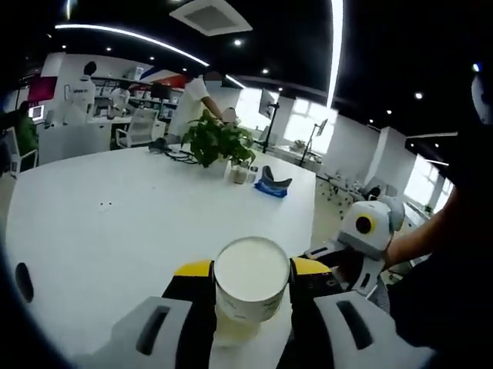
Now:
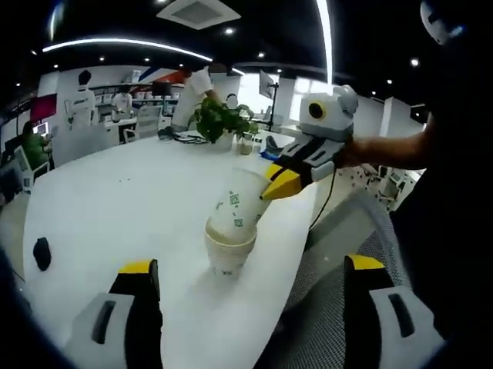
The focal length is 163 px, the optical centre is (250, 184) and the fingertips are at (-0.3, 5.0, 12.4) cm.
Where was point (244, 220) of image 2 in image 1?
[247, 318]
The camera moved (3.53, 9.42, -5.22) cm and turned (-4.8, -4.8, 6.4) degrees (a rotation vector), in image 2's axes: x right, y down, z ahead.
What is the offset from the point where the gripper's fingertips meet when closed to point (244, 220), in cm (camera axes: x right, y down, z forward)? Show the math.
In image 1: (247, 318)
Lens distortion: too large to triangulate
Estimated depth ~ 19.4 cm
Right of the camera = (x - centre x) * depth / focal length = (244 - 250) * 19.4 / 163 = -0.7 cm
Down from the camera = (y - centre y) * depth / focal length = (220 - 184) * 19.4 / 163 = 4.3 cm
From the fingertips = (right, down, depth) - fingertips = (-0.7, 4.3, 19.4) - (-0.3, 5.0, 12.4) = (-0.4, -0.7, 7.0) cm
Would closing now pinch that exact spot? no
